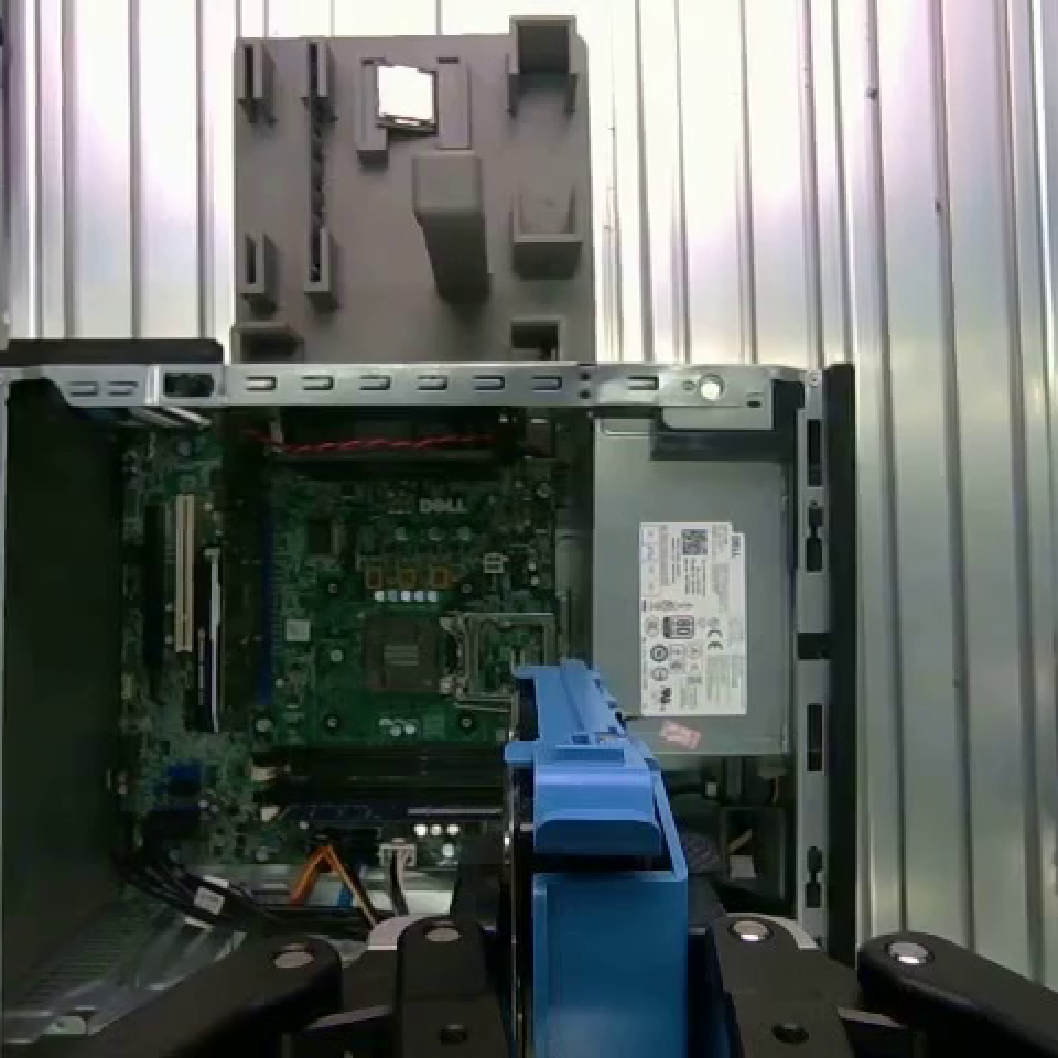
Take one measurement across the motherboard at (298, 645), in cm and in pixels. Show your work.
Real span: about 24.2 cm
Edge pixels: (124, 643), (558, 649)
Apparent span = sqrt((558 - 124)^2 + (649 - 643)^2) = 434 px
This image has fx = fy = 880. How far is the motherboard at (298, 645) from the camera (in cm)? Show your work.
Depth = focal length * real span / apparent span = 880 * 24.2 / 434 = 49.1 cm
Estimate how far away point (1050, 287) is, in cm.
52.3
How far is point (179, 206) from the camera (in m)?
0.514
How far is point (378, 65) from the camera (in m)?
0.497
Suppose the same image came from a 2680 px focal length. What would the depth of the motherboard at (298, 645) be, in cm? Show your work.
Depth = focal length * real span / apparent span = 2680 * 24.2 / 434 = 149.4 cm
